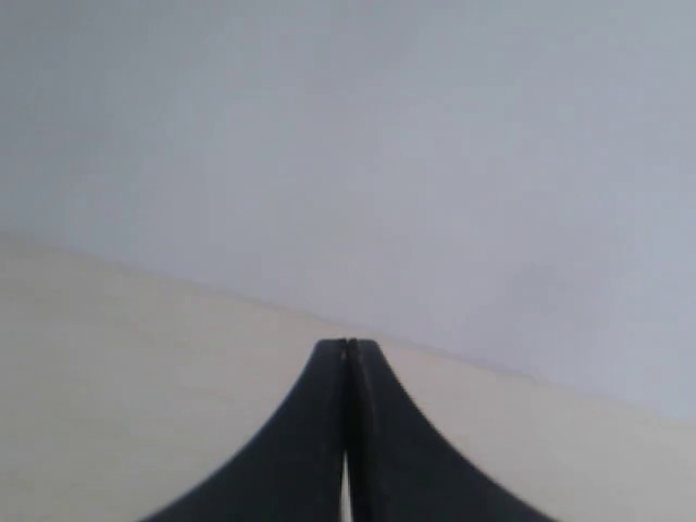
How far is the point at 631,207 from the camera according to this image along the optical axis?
2.204 feet

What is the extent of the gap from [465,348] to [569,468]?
0.627 feet

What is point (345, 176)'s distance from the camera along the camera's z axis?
65.1 centimetres

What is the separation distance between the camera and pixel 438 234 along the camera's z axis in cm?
68.2

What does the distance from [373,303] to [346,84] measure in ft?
0.936

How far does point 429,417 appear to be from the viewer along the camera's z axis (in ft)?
2.006

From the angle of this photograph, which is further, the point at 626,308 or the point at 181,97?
the point at 626,308

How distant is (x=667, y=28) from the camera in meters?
0.589

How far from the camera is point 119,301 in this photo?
0.623 m

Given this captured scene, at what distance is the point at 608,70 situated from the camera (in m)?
0.606

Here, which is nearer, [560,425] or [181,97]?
[181,97]

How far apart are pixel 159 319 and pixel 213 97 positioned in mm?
261

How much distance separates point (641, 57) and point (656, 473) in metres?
0.497

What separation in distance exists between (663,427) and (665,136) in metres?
0.441

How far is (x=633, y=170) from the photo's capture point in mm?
652

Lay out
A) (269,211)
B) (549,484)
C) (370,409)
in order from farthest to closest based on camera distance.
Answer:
(269,211), (549,484), (370,409)

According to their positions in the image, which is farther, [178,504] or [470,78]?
[470,78]

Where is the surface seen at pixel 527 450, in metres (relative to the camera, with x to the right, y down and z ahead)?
(0.208, 0.244, 0.616)

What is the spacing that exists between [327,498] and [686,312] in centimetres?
81.6

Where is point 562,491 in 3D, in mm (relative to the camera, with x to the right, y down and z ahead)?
(226, 265, 564)

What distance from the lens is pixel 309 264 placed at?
0.690 m

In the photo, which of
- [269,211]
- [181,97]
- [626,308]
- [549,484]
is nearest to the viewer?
[549,484]

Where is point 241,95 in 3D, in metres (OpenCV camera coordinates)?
(-0.119, -0.162, 0.613)
